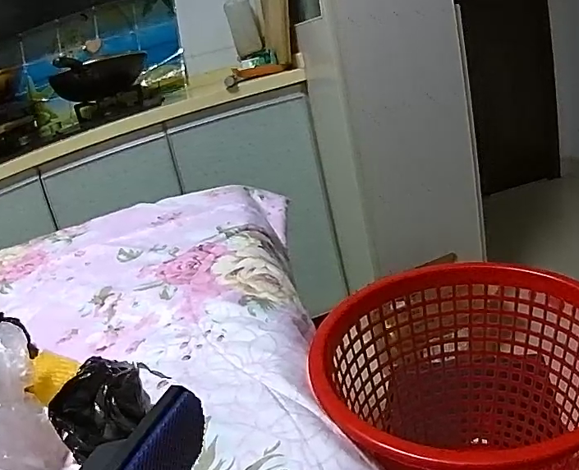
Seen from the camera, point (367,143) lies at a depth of 1.109 m.
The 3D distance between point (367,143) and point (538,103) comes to 1.505 m.
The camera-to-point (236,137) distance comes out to 1.304 m.
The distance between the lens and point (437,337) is 0.382 m.
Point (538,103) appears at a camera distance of 2.151 m.
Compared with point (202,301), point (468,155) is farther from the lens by 0.796 m.
